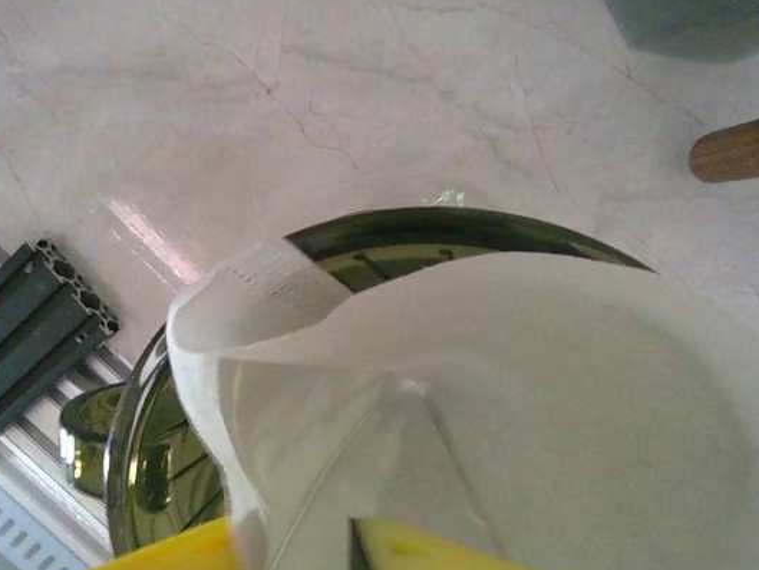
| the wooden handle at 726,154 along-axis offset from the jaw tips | 14 centimetres |
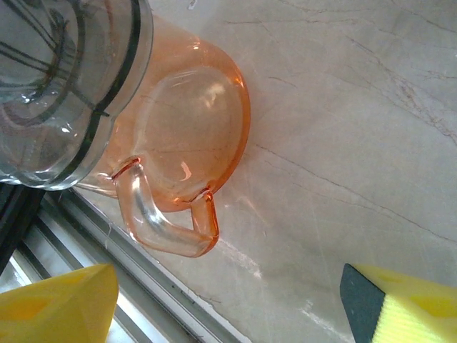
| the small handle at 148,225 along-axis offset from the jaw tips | 1 centimetre |
